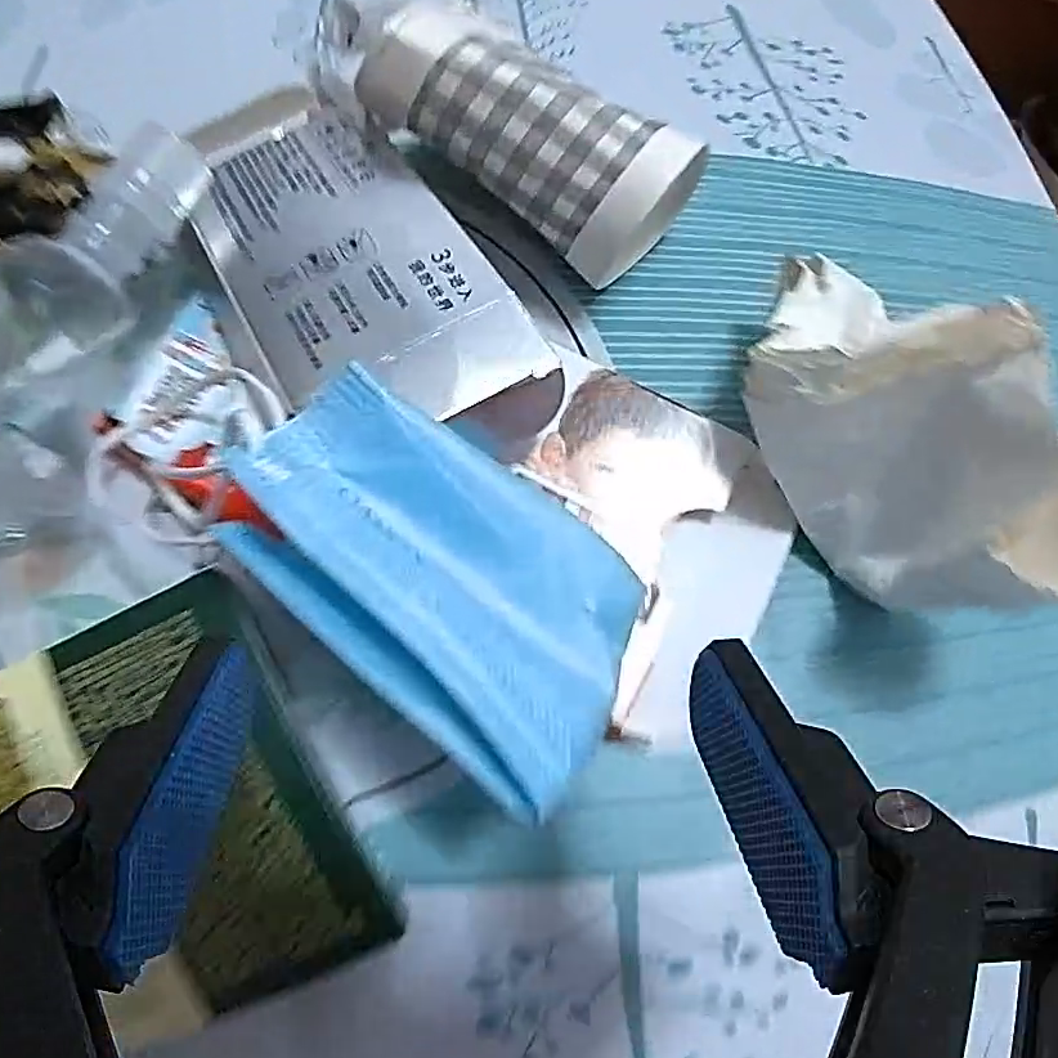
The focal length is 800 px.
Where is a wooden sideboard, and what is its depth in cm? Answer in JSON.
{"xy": [1030, 18], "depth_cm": 105.0}
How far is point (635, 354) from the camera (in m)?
0.23
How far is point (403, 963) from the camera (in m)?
0.16
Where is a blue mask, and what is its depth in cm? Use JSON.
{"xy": [444, 575], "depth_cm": 14.9}
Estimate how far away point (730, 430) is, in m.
0.21
